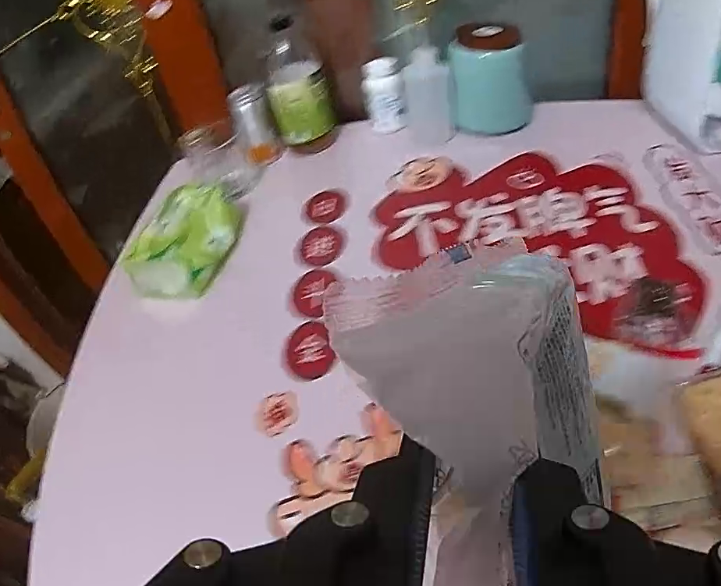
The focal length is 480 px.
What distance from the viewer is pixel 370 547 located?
0.07 metres

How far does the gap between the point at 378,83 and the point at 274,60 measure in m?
0.14

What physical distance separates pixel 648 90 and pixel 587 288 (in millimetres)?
389

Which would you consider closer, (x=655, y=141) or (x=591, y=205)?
(x=591, y=205)

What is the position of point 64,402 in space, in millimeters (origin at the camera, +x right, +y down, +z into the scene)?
(-350, 119, 470)

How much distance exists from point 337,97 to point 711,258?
0.57 meters

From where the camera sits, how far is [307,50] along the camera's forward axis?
1.930ft

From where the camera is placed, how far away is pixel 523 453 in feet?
0.32

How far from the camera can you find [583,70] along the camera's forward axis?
65.0 centimetres

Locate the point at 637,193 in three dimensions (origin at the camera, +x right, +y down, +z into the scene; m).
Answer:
(0.319, -0.121, 0.487)

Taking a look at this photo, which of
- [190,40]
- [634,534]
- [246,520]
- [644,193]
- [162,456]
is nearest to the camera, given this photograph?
[634,534]

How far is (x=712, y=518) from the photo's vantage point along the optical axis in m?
0.23

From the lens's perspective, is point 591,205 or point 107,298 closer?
point 591,205

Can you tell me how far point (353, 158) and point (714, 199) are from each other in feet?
1.55

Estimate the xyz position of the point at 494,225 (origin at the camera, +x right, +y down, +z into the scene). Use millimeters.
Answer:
(141, -72, 494)

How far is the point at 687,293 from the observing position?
0.38 meters

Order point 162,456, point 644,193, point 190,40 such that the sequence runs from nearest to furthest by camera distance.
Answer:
point 162,456 < point 644,193 < point 190,40

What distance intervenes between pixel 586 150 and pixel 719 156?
20.1 centimetres

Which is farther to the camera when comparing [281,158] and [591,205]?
[281,158]

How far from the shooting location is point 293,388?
417 millimetres

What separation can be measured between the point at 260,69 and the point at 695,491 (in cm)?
74.4

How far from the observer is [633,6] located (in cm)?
53.1

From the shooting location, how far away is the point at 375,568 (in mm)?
70
